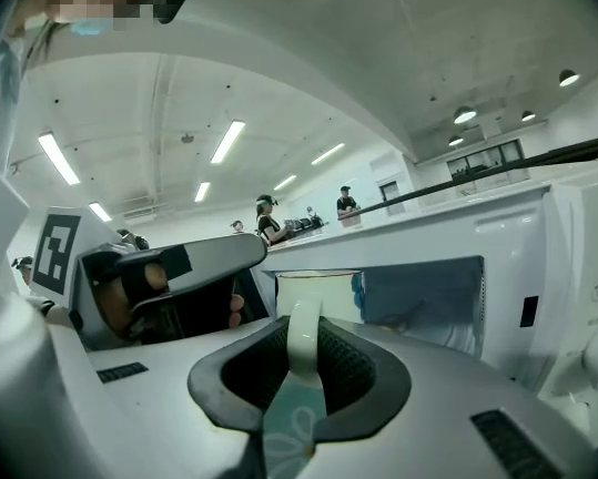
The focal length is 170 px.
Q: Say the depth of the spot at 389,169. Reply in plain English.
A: Measured from the camera, the spot at 389,169 is 4209 millimetres away.
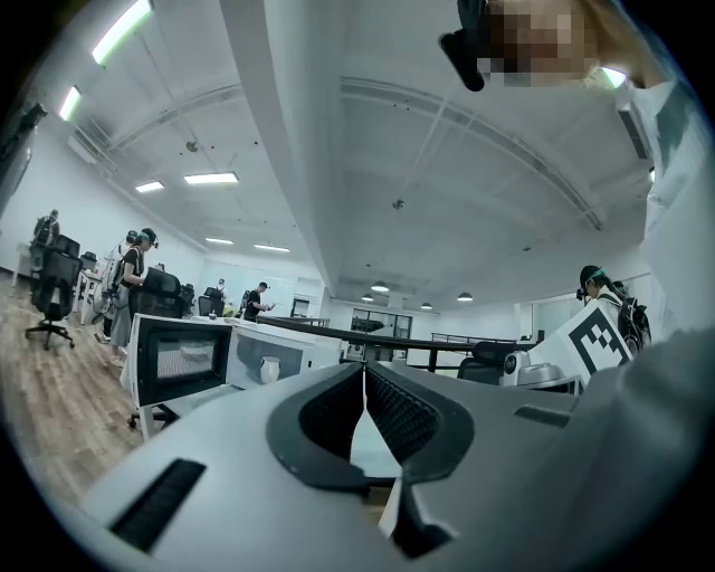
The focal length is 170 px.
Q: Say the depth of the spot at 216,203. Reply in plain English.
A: Measured from the camera, the spot at 216,203 is 3581 millimetres away.
